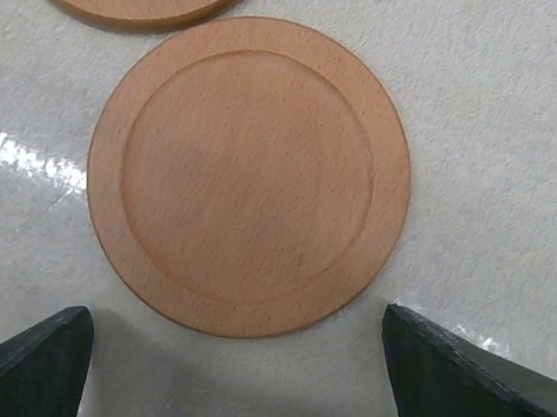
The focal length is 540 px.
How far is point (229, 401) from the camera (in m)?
0.154
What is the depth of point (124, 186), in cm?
15.2
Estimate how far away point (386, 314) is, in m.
0.149
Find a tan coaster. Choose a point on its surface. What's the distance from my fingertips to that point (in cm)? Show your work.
Where the fingertips would meet: at (236, 319), depth ~ 14.9 cm
Tan coaster: at (250, 168), depth ~ 15.0 cm
Forward = object depth - fingertip depth = 15.0 - 14.9 = 0.1 cm
Right of the fingertips ~ 0.4 cm
Down from the fingertips ~ -4.2 cm
Straight-line distance = sqrt(forward**2 + right**2 + down**2) = sqrt(0.1**2 + 0.4**2 + (-4.2)**2) = 4.2 cm
